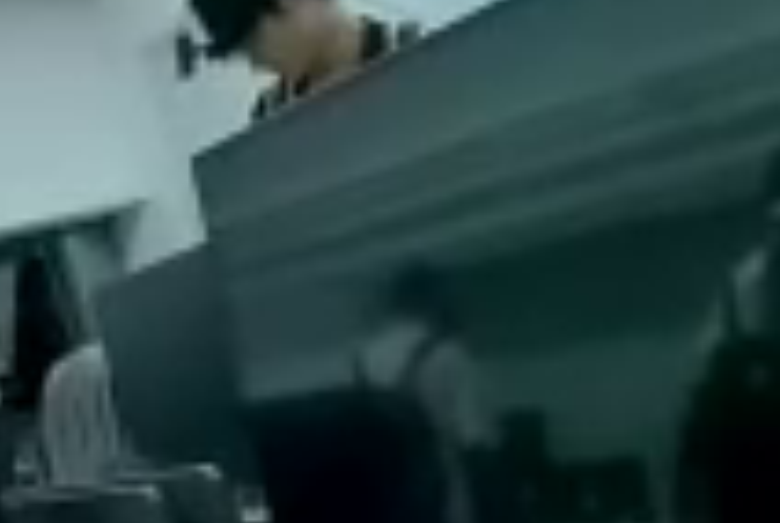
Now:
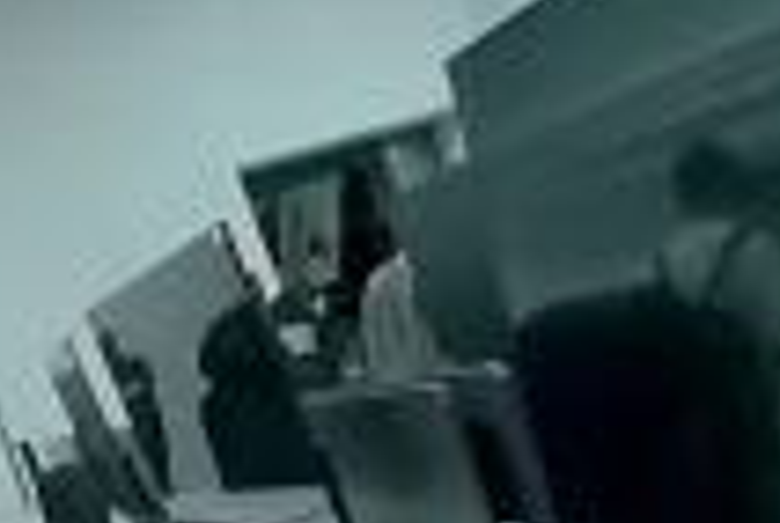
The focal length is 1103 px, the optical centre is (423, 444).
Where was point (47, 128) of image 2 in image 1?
out of view
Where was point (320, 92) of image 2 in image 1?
out of view
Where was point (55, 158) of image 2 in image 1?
out of view
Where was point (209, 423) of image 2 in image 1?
out of view
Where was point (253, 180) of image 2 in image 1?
out of view
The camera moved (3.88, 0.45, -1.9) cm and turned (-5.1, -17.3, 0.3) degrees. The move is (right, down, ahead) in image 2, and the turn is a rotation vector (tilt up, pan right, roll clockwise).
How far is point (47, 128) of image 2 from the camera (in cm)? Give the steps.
Match in image 1: out of view, so can't triangulate
Depth ≈ 389.2 cm
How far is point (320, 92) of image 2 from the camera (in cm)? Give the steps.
Match in image 1: out of view, so can't triangulate
Depth ≈ 435.5 cm
